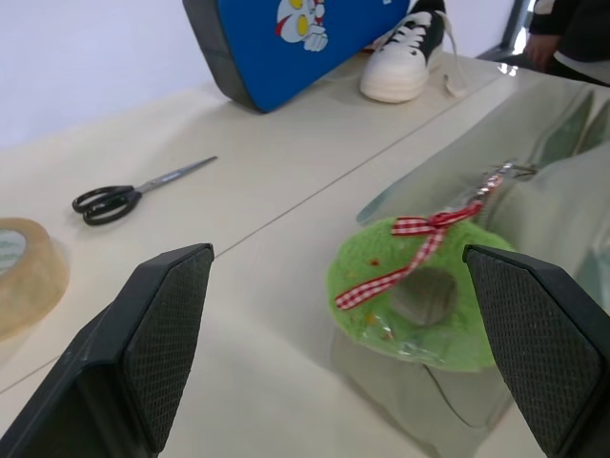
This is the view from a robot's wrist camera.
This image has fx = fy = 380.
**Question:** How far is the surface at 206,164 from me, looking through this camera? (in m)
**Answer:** 0.454 m

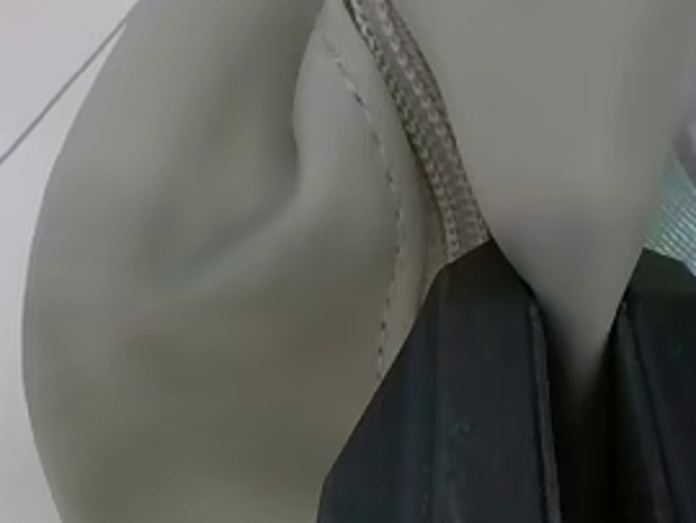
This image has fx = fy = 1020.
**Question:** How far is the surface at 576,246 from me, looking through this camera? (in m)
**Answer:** 0.078 m

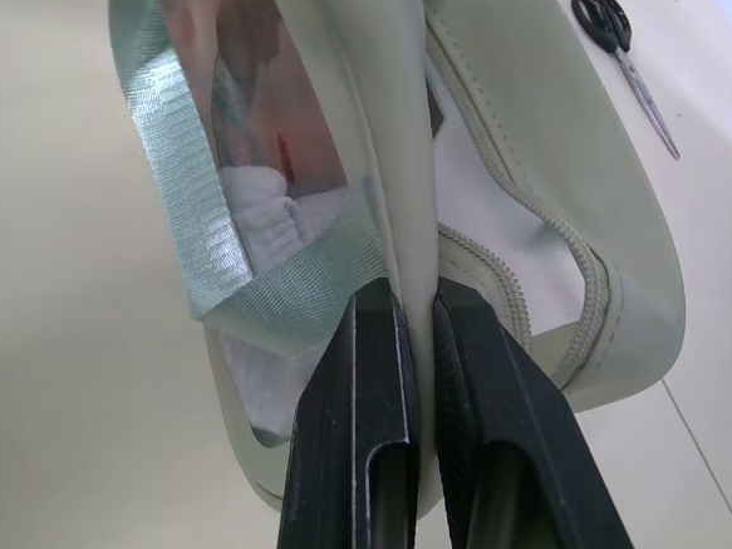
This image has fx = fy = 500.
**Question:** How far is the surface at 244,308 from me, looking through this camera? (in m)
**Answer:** 0.123 m

